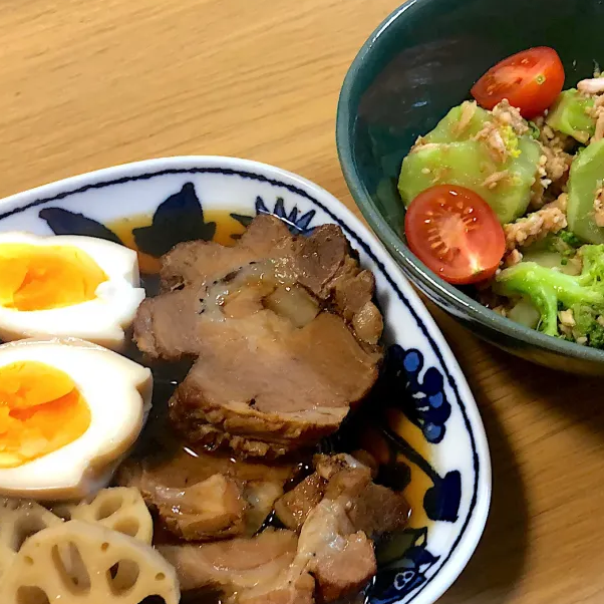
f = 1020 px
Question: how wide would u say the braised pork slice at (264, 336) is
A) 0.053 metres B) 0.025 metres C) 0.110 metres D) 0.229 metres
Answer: A)

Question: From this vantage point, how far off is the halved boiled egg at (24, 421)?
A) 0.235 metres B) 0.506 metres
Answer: A)

